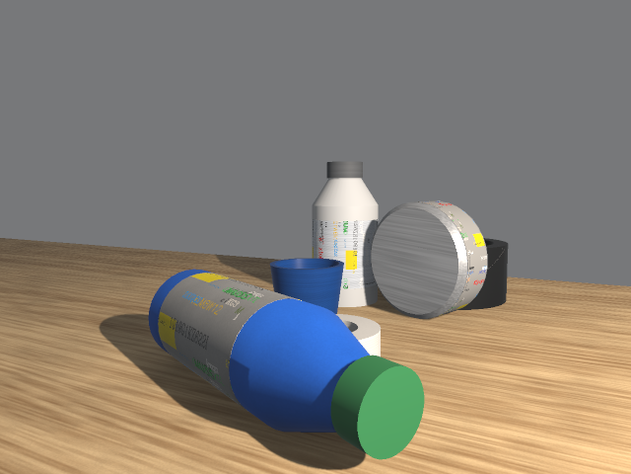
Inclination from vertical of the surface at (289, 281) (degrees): 8 degrees
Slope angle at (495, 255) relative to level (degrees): 90 degrees
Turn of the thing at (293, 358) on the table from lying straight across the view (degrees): 53 degrees
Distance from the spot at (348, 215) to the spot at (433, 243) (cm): 7.6cm
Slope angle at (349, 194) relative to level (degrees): 57 degrees
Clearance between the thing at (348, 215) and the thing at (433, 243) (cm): 0.7cm
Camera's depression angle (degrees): 6 degrees
